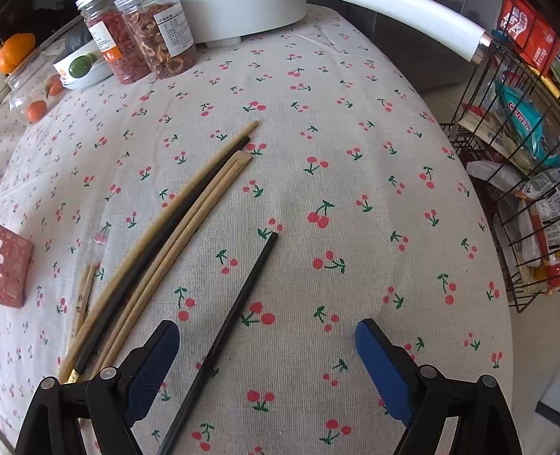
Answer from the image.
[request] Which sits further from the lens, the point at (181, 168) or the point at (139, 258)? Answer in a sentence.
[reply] The farther one is the point at (181, 168).
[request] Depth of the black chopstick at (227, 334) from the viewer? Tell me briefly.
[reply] 11.1 cm.
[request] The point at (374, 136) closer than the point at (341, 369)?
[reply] no
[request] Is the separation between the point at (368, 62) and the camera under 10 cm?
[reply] no
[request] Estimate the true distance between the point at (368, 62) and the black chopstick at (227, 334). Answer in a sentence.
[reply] My estimate is 28.3 cm.
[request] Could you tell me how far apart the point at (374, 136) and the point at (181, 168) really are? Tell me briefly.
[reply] 14.0 cm
